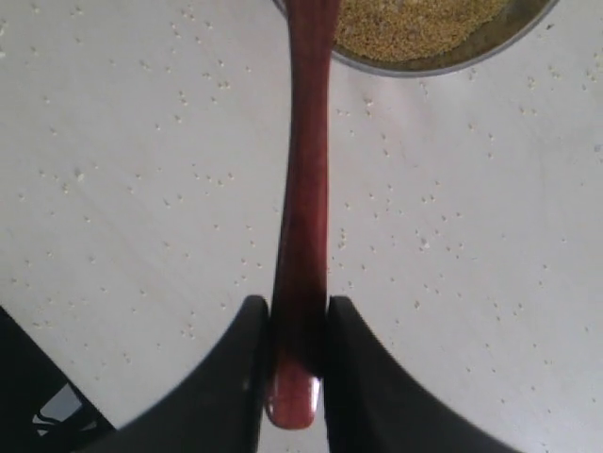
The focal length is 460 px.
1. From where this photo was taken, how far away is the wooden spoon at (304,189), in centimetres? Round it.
11 centimetres
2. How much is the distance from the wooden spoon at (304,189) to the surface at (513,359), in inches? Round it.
10 inches
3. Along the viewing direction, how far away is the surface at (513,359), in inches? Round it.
12 inches
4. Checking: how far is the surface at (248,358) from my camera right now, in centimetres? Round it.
9 centimetres
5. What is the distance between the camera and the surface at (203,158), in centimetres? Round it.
26 centimetres
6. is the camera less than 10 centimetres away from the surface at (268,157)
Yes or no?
No
